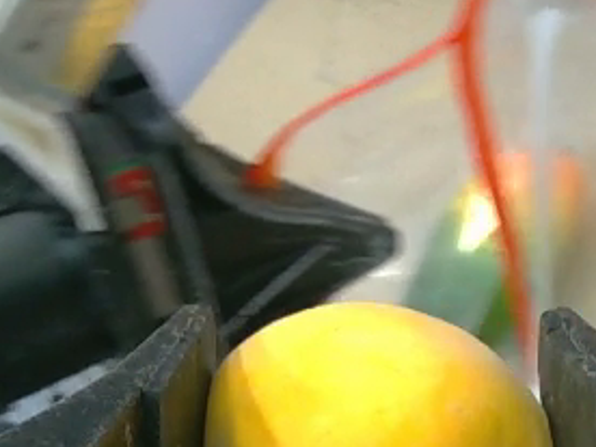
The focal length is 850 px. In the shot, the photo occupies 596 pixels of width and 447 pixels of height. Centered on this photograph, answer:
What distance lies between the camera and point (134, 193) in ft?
0.680

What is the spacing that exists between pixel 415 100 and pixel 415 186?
0.215 feet

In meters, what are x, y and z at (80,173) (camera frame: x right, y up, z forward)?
(-0.050, 0.011, 0.204)

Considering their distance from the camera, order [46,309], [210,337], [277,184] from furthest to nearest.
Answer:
[277,184], [46,309], [210,337]

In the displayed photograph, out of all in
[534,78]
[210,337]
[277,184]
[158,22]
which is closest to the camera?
[210,337]

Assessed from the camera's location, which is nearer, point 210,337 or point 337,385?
point 337,385

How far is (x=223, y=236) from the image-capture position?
9.99 inches

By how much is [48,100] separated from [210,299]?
8.2 cm

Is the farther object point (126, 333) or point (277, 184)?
point (277, 184)

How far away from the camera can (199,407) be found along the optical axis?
0.121 m

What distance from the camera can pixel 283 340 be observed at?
0.123 meters

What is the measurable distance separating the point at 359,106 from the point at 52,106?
1.349 ft

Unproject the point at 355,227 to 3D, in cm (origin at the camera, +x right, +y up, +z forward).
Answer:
(2.0, -0.2, 28.5)

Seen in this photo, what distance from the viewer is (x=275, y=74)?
0.650 meters

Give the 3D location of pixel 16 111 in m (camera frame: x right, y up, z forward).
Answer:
(-0.058, 0.023, 0.184)

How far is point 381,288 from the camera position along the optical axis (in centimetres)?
48.5

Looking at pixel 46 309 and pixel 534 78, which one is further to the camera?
pixel 534 78

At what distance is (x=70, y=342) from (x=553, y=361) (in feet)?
0.473

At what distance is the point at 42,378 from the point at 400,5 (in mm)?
434

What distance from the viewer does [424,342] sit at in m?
0.119

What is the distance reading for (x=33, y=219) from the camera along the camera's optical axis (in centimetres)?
22.7

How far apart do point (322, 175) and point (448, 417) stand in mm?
472

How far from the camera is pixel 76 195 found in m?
0.208
